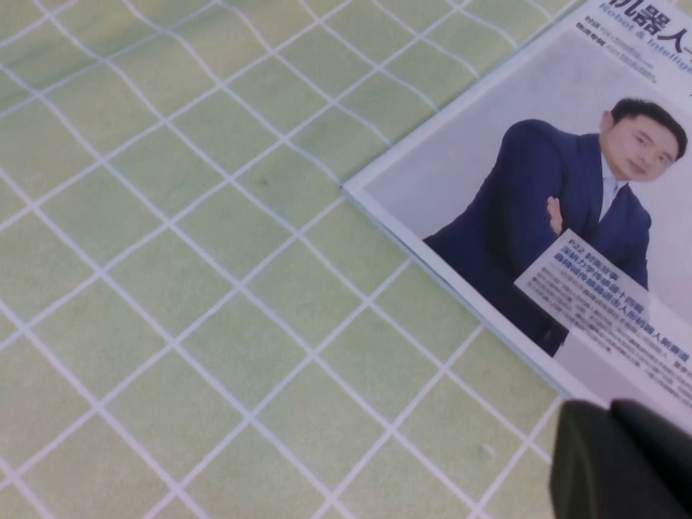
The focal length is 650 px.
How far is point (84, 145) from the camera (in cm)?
32.2
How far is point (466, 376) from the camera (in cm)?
30.2
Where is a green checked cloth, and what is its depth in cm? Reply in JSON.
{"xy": [224, 348], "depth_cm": 29.0}
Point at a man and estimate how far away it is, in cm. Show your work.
Pixel: (556, 181)
Opposite edges: (503, 140), (646, 268)
Size in pixels = sqrt((646 - 503)**2 + (268 - 140)**2) = 192 px
Actual size ~ 10.1 cm
Depth = focal length * actual size / size in pixels = 650 * 10.1 / 192 = 34.2 cm
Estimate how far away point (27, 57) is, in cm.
34.0
